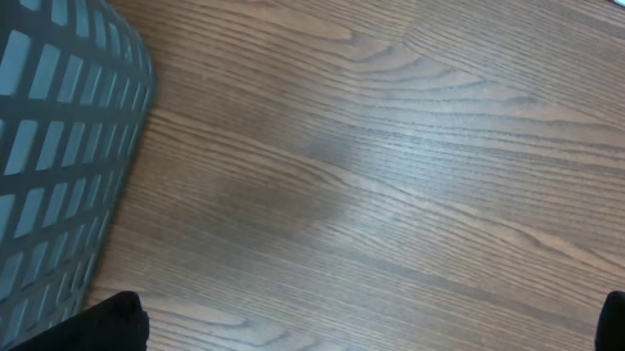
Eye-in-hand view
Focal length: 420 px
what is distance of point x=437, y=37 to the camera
Estimated at 0.377 meters.
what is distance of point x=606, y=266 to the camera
Estimated at 0.388 meters.
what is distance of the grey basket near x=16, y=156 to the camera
Estimated at 0.201 meters.
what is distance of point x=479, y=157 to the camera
Estimated at 0.384 meters.
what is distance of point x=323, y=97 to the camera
Estimated at 0.384 meters.
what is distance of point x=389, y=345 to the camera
Estimated at 0.400 meters.
